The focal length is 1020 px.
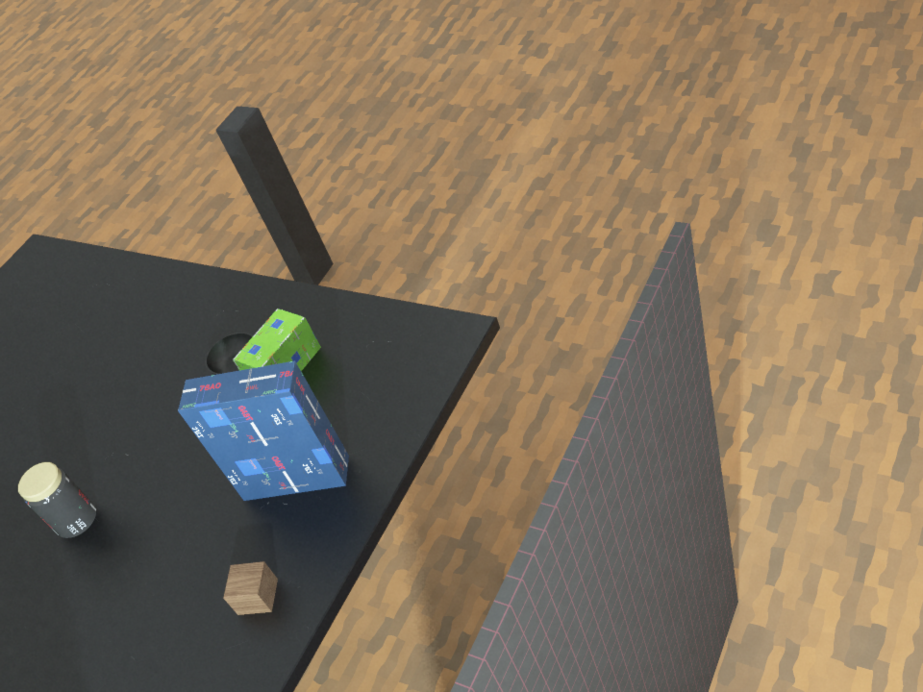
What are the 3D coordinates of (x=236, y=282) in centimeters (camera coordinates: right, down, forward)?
(-42.7, -12.1, 193.8)

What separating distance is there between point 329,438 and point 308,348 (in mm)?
271

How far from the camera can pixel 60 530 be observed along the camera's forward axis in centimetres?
158.9

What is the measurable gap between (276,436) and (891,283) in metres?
1.753

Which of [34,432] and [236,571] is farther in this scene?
[34,432]

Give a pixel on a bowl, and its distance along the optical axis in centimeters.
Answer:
(226, 353), 179.8 centimeters

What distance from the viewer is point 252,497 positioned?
1.564m

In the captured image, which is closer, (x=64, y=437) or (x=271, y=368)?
(x=271, y=368)

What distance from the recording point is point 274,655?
137.6cm

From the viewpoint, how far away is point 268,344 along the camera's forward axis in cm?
167.9

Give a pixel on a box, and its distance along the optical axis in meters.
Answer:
(280,343), 1.674 meters

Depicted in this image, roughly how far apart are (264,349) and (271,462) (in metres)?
0.246

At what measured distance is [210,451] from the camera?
1.478 m

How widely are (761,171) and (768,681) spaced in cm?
152.9

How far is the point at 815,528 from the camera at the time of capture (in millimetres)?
2164

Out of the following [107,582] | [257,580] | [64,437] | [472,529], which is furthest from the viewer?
[472,529]

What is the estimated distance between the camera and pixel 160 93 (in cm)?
418.4

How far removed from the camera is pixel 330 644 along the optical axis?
227.7 cm

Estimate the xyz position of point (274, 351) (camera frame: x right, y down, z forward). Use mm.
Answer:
(-304, 9, 1665)
